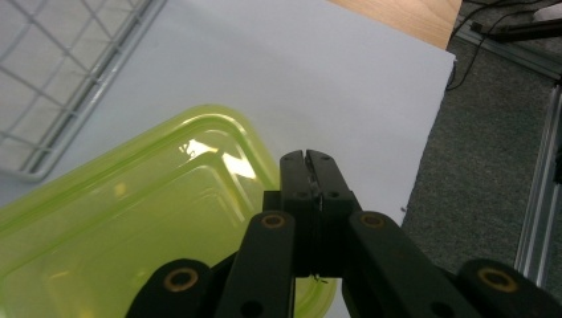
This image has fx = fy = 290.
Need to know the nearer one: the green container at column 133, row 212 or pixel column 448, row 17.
the green container at column 133, row 212

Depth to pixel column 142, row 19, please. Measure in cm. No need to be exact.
20 cm

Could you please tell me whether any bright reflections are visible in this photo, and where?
Yes, there are bright glare spots on the shiny green plastic, near its upper corner.

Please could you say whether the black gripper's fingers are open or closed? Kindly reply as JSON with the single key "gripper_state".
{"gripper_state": "closed"}

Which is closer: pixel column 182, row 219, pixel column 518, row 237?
pixel column 182, row 219

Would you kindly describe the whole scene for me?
A black gripper reaches over a white surface, next to a translucent green plastic item with rounded corners. A white wire basket or rack sits at the upper left. On the right, a dark grey floor is visible with some cables and metal framing.

